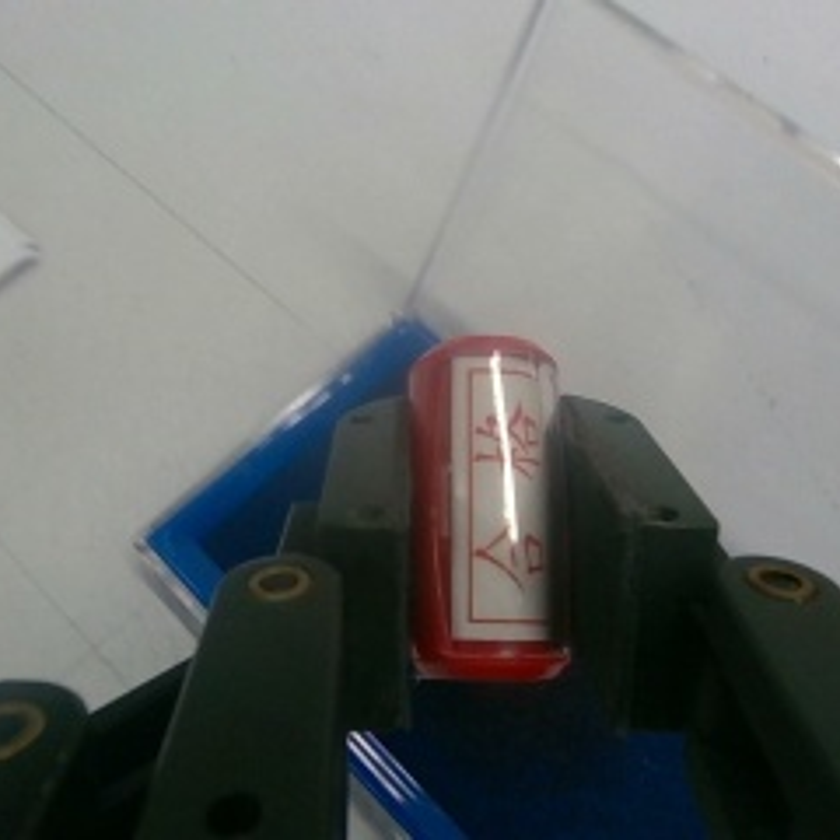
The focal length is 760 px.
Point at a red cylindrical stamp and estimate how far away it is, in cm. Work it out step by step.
Location: (481, 386)
Opposite edges: (485, 337), (490, 676)
Span in pixels = √((490 - 485)² + (676 - 337)²) = 339 px
Actual span ≈ 4.2 cm
Depth = focal length · actual span / span in pixels = 760 · 4.2 / 339 = 9.4 cm
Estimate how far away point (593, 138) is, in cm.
23.8
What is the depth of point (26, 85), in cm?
23.7
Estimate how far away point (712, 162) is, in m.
0.237
